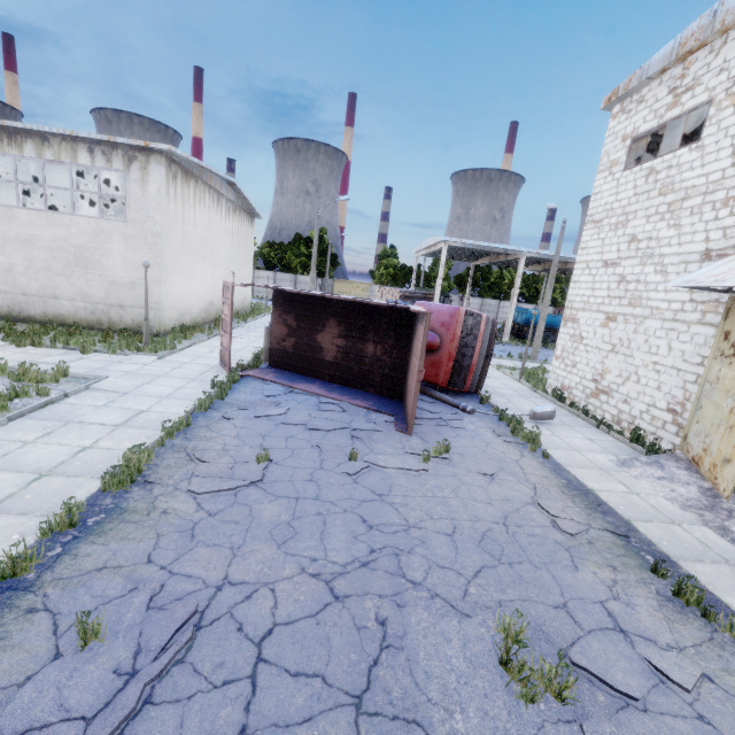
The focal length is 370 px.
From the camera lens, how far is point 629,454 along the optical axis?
9.97 m

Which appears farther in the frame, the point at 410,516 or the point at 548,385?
the point at 548,385

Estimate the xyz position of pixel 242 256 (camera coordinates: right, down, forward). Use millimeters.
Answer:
(-9801, -8717, 28906)

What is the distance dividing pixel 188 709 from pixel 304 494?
3.31 m

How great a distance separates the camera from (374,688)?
338 cm

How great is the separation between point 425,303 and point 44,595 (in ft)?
38.1

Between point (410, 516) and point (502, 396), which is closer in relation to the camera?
point (410, 516)

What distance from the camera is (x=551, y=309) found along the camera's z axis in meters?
60.1

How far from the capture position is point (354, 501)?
6.23m

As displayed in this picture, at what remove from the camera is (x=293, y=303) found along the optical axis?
13.0 metres

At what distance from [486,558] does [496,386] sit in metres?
11.5

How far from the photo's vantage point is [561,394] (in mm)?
14508

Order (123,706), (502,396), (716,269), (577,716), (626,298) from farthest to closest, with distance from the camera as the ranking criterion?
(502,396) → (626,298) → (716,269) → (577,716) → (123,706)

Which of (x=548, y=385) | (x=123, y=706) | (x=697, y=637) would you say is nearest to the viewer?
(x=123, y=706)

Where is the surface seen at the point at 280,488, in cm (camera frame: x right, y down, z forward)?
(-149, 209, 633)

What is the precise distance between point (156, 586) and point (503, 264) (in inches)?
1830

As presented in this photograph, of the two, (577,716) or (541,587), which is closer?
(577,716)

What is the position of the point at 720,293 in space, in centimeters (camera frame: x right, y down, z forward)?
(858, -180, 893)

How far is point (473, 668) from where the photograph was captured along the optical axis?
3621mm

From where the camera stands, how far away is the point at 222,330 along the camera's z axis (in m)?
13.1

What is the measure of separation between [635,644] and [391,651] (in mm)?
2849

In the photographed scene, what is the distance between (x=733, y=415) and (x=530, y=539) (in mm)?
5436

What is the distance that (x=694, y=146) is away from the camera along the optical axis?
10.1 meters
